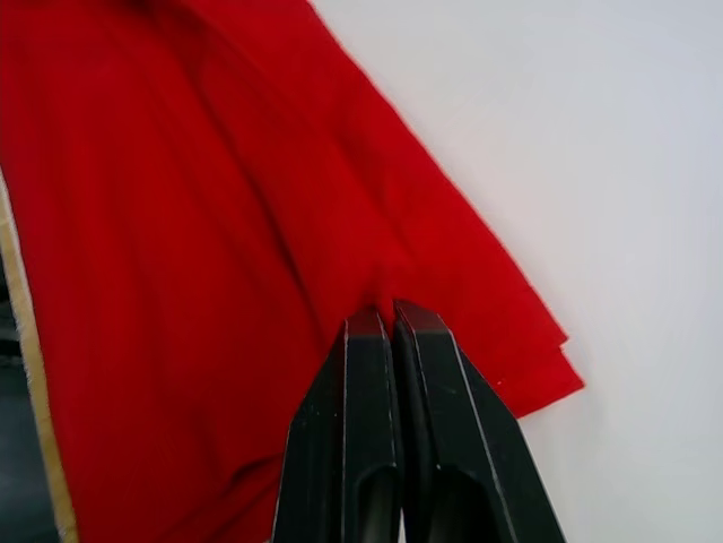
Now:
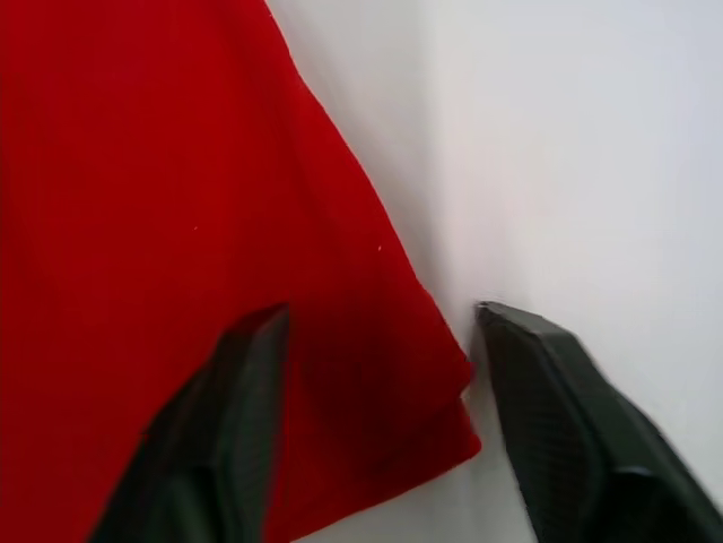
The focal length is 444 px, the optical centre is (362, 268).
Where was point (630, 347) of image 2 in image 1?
[672, 336]
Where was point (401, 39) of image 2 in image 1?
[487, 143]
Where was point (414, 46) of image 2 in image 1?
[496, 148]
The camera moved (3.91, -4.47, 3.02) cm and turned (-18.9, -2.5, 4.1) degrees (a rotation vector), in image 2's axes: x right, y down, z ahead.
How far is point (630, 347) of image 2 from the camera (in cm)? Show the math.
Same point in image 1: (672, 336)
Lens distortion: small
With the camera's turn undone = (672, 336) rotated by (18.9, 2.5, -4.1) degrees = (705, 164)
Parallax in y = 164 - 347 = -183 px
Pixels from centre = 164 - 268 = -104 px
Depth = (focal length · move down - pixels from centre · move ahead) / parallax = (444 · (-4.47) - (-104) · 3.02) / (-183) = (-1984.68 - (-314.08)) / (-183) = -1670.6 / (-183) = 9.1 cm
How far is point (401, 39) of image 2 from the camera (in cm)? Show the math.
Same point in image 1: (487, 143)
Lens distortion: small
With the camera's turn undone = (487, 143) rotated by (18.9, 2.5, -4.1) degrees = (515, -54)
Parallax in x = 515 - 401 = 114 px
Pixels from centre = 515 - 362 = 153 px
Depth = (focal length · move right - pixels from centre · move ahead) / parallax = (444 · 3.91 - 153 · 3.02) / 114 = (1736.04 - 462.06) / 114 = 1273.98 / 114 = 11.2 cm
